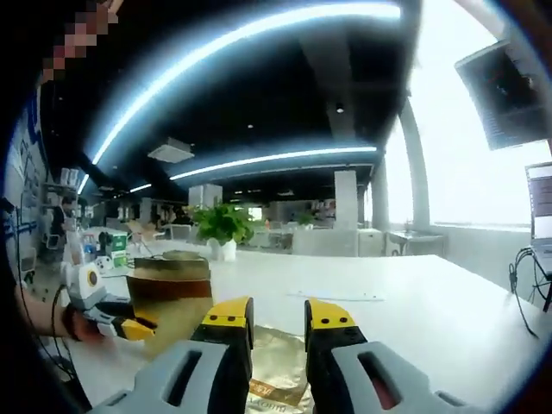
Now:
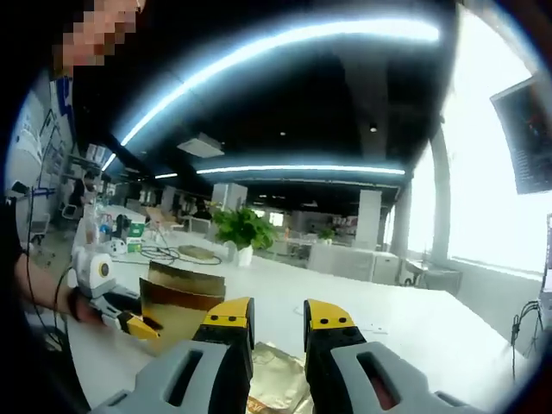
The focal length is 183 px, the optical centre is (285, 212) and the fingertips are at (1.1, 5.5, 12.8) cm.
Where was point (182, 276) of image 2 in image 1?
[168, 268]
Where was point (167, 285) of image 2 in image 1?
[154, 277]
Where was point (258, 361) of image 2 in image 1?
[257, 344]
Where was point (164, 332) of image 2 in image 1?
[159, 330]
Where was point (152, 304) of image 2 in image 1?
[143, 301]
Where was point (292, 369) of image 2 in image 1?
[293, 346]
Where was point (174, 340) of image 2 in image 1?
[171, 339]
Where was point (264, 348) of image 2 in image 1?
[262, 330]
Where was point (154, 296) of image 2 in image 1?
[143, 294]
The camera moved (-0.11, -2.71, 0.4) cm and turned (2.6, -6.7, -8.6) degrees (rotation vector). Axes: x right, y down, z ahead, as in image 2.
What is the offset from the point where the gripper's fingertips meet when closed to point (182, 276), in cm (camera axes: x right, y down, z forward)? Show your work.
Same point in image 1: (168, 268)
Lens distortion: too large to triangulate
Depth ≈ 20.8 cm
Right of the camera ≈ -14.0 cm
Down from the camera ≈ 8.7 cm
From the fingertips = (right, down, depth) - fingertips = (-14.0, 8.7, 20.8) - (1.1, 5.5, 12.8) = (-15.1, 3.2, 8.0) cm
Between the fingers? no
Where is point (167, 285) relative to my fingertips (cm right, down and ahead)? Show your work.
Same point in image 1: (154, 277)
Lens distortion: too large to triangulate
Depth ≈ 19.5 cm
Right of the camera ≈ -15.9 cm
Down from the camera ≈ 9.8 cm
From the fingertips = (right, down, depth) - fingertips = (-15.9, 9.8, 19.5) - (1.1, 5.5, 12.8) = (-17.0, 4.3, 6.7) cm
Between the fingers? no
